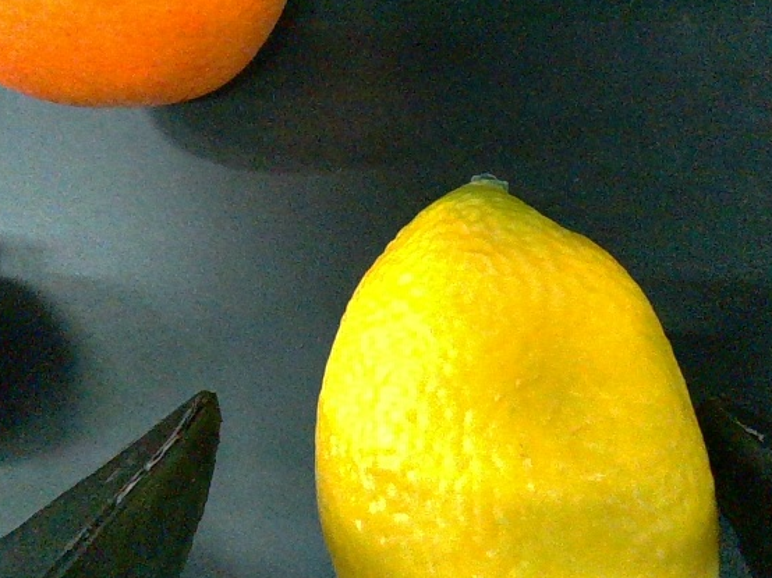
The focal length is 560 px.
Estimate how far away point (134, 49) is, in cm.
9.9
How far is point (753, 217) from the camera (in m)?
0.122
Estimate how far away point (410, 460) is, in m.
0.070
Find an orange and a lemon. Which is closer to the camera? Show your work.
Orange: pixel (117, 20), depth ≈ 9.3 cm
Lemon: pixel (513, 410), depth ≈ 6.9 cm
Comparison: 6.9 < 9.3
Answer: lemon
